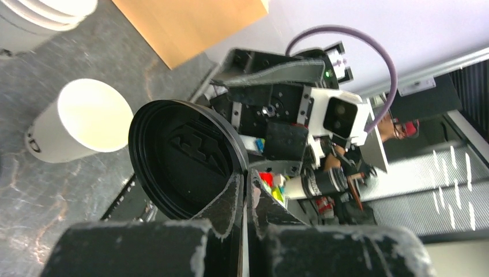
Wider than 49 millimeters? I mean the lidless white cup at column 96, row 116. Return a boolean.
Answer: true
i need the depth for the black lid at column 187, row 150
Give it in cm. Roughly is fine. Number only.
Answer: 17
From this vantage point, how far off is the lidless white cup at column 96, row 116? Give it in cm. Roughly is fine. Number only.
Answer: 34
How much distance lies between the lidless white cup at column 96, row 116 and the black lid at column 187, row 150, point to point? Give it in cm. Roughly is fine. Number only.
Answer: 24
